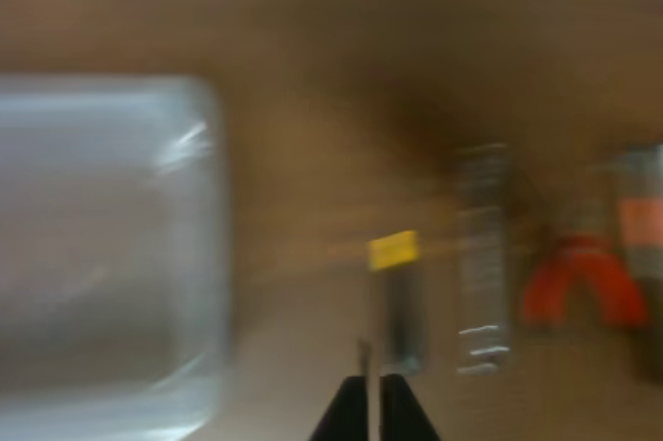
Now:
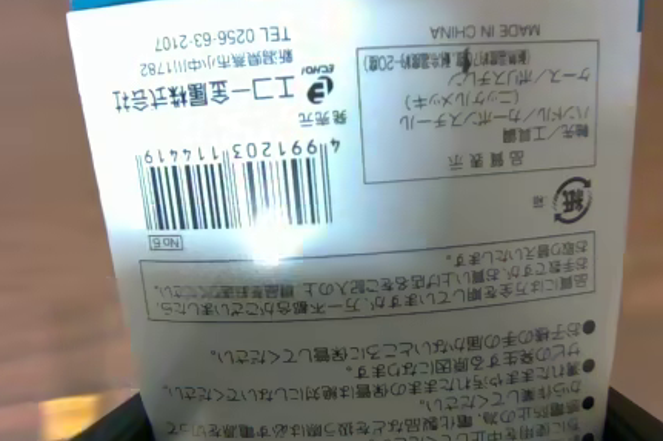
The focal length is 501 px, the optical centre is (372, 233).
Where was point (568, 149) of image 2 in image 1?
out of view
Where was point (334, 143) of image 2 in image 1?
out of view
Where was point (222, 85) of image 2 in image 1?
out of view
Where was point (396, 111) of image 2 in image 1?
out of view
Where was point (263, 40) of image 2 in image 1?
out of view
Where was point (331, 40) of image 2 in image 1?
out of view
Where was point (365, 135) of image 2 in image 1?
out of view
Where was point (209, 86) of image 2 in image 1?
out of view
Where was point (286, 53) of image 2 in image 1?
out of view
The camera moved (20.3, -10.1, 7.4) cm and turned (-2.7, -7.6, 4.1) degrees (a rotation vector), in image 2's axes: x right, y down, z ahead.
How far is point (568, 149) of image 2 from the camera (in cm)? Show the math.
Match in image 1: out of view, so can't triangulate
Estimated depth ~ 7.1 cm
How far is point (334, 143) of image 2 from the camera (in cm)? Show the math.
Match in image 1: out of view, so can't triangulate
Estimated depth ~ 6.9 cm
